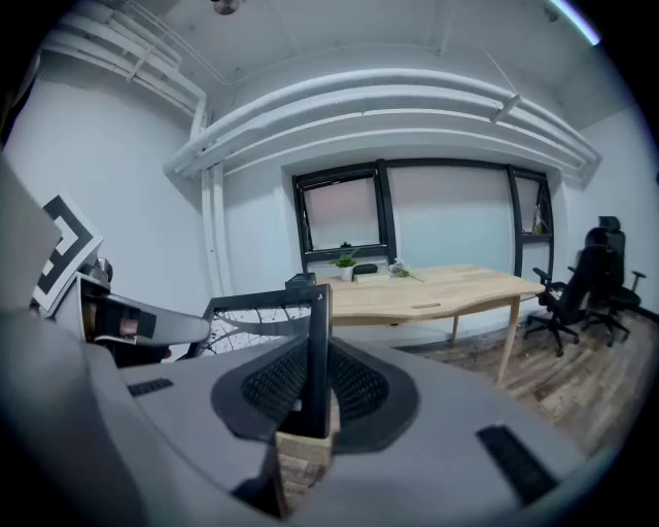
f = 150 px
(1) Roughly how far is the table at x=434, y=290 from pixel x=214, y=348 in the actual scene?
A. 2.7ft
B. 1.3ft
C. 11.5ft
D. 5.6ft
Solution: A
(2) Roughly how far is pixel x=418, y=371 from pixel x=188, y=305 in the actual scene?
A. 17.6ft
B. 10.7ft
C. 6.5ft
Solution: C
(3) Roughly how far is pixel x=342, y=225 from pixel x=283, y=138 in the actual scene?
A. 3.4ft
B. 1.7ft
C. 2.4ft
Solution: A
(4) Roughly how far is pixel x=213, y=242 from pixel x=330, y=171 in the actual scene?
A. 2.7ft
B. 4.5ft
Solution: B
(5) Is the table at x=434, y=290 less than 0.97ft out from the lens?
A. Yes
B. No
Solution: B
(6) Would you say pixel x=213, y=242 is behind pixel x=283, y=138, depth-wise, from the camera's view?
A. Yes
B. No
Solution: A
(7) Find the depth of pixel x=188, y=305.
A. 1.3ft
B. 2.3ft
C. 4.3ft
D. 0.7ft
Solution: C
